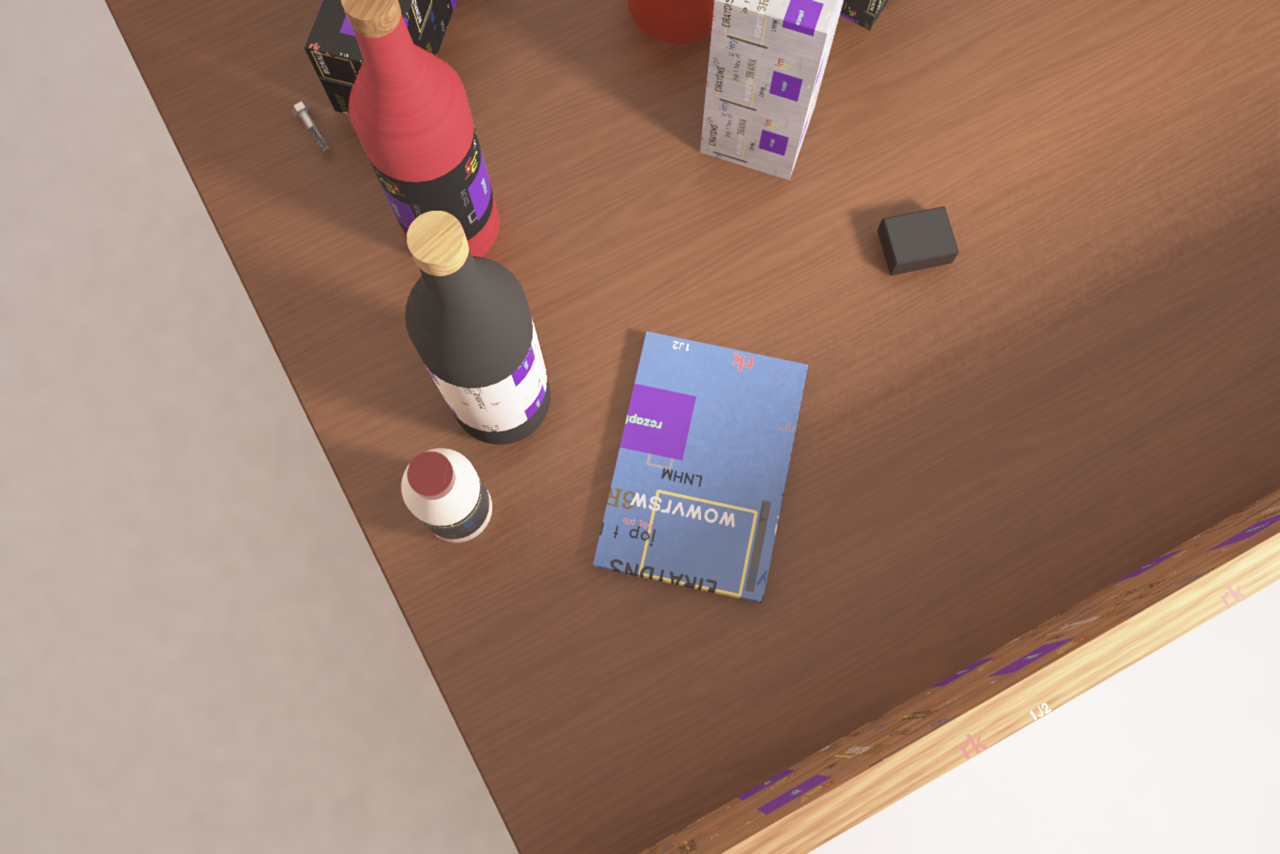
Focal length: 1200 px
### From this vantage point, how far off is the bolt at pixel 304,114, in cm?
Approx. 97.1 cm.

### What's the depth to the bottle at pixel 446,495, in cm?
Approx. 79.5 cm.

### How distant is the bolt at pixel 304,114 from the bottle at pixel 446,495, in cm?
Approx. 37.5 cm.

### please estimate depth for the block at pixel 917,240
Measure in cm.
Approx. 92.6 cm.

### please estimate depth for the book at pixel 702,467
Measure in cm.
Approx. 89.4 cm.

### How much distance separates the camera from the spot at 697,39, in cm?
Approx. 99.6 cm.

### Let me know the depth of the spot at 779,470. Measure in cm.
Approx. 89.3 cm.

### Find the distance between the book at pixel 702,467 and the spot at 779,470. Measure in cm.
Approx. 5.7 cm.

